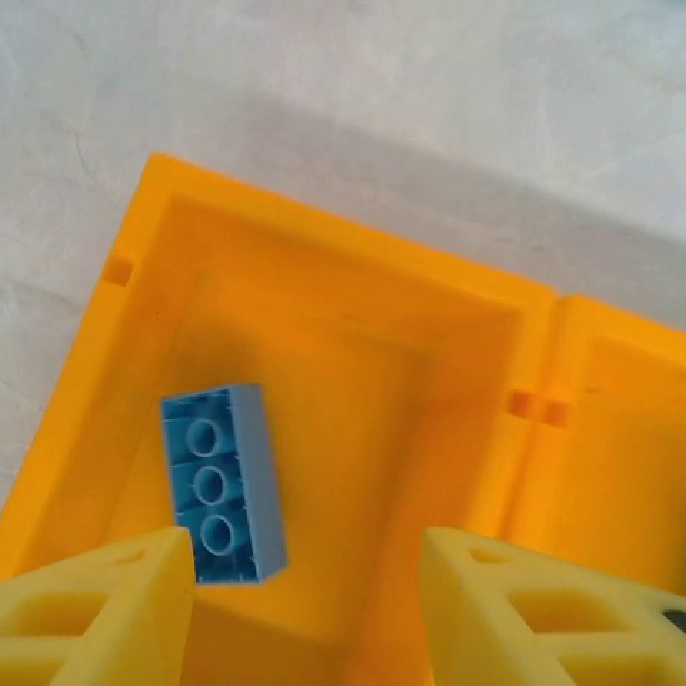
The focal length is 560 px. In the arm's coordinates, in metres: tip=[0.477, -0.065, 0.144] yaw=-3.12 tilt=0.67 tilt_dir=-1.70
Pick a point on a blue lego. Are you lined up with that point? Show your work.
Blue lego: pixel (222, 485)
Going straight down, the gripper lands at: (270, 509)
Error right in the picture ≈ -0.016 m
Error up in the picture ≈ 0.008 m
Picture right, in the arm's axes = (cos(yaw), sin(yaw)) = (cos(-3.12), sin(-3.12)) = (-1.000, -0.022)
Picture up, in the arm's axes = (-sin(yaw), cos(yaw)) = (0.022, -1.000)
Move = error right × picture right + error up × picture up = -0.016 × (-1.000, -0.022) + 0.008 × (0.022, -1.000) = (0.016, -0.008) m
Target = tip + move = (0.477, -0.065) + (0.016, -0.008) = (0.493, -0.073) m
Distance to move = √(0.016² + (-0.008)²) = 0.018 m
Lined up (within 0.02 m)? 0.018 < 0.02, so yes
